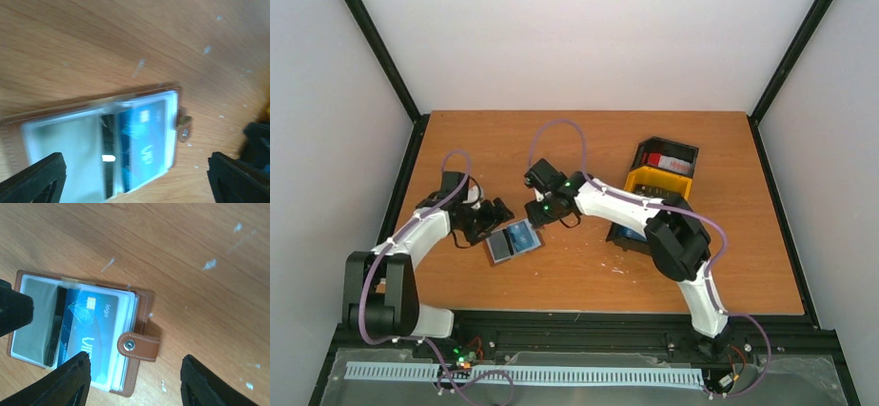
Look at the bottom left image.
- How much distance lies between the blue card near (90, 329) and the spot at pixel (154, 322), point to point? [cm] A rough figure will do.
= 6
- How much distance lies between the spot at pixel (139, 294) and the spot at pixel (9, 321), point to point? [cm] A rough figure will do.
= 11
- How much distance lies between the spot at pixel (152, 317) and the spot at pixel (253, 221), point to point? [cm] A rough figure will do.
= 12
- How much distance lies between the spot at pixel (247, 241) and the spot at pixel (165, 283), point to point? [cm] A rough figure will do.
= 8
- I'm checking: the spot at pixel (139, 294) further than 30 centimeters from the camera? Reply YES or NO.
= NO
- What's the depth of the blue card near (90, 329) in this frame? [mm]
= 159
